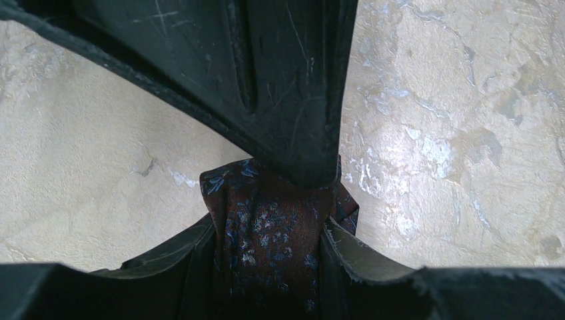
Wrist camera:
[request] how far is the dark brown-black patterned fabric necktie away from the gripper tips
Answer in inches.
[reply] 1.9
